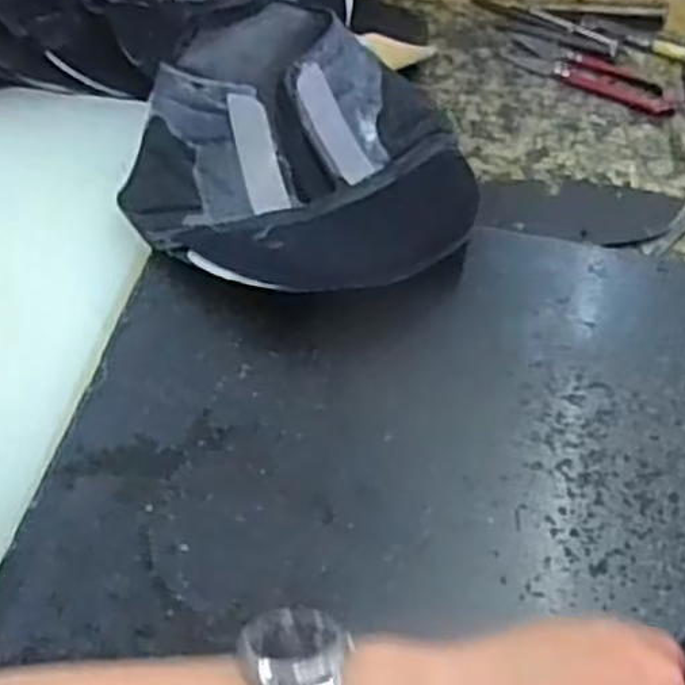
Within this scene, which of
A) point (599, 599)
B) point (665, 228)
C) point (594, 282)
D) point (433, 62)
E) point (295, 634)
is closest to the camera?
point (295, 634)

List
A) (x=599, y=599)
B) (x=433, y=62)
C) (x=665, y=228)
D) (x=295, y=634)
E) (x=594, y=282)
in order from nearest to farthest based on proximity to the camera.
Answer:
(x=295, y=634), (x=599, y=599), (x=594, y=282), (x=665, y=228), (x=433, y=62)

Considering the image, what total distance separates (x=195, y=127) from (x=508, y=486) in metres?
0.24

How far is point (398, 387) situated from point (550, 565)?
10.5 centimetres

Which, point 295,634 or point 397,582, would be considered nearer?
point 295,634

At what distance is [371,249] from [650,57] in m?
0.26

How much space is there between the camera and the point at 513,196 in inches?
20.44

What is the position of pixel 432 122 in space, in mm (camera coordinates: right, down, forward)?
(51, -125, 519)

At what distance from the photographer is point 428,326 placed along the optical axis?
443 millimetres

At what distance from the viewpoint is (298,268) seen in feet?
1.42

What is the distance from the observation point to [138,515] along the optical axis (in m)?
0.40

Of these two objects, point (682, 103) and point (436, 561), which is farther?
point (682, 103)

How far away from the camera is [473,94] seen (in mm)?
574

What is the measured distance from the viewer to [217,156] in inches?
18.88

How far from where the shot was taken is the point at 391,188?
480mm

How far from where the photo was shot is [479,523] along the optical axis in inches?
15.19

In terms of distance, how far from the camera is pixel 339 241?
17.65 inches

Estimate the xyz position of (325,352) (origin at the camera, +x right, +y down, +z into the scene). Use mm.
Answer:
(-8, 5, 438)

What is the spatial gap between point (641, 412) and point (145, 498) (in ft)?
0.73

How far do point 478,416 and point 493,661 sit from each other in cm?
17.2

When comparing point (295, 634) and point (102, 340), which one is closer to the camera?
point (295, 634)

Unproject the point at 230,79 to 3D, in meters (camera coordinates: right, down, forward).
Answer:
(-0.060, -0.141, 0.487)

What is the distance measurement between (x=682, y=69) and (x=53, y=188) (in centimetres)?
38.6
